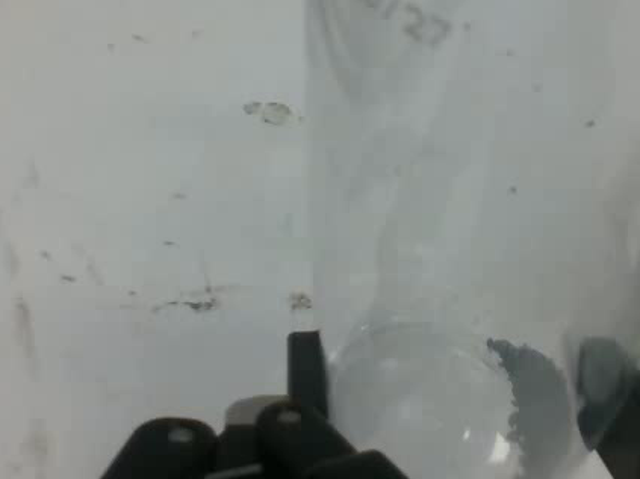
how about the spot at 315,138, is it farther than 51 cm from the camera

no

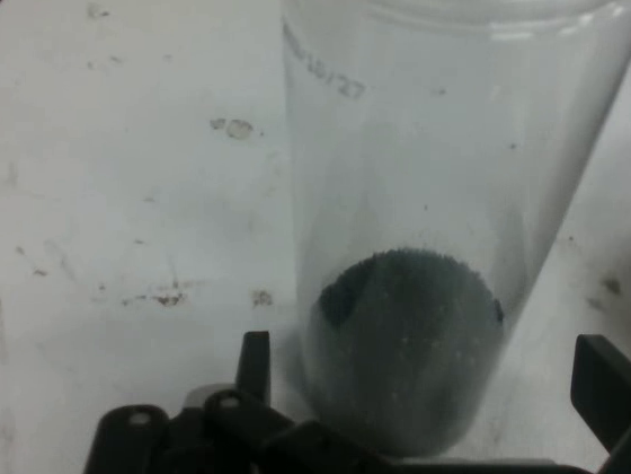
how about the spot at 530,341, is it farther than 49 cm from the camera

no

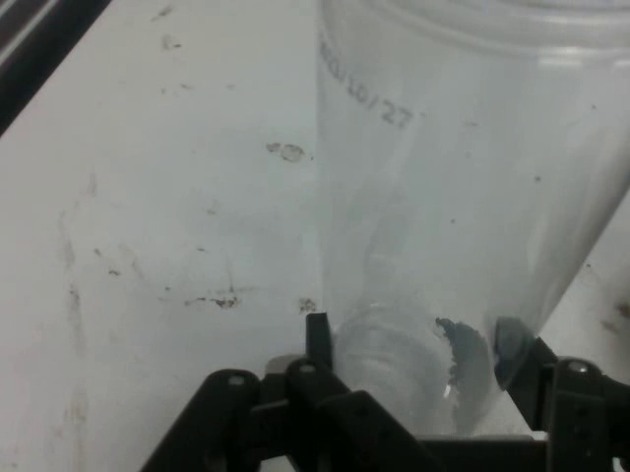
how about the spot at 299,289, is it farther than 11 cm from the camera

yes

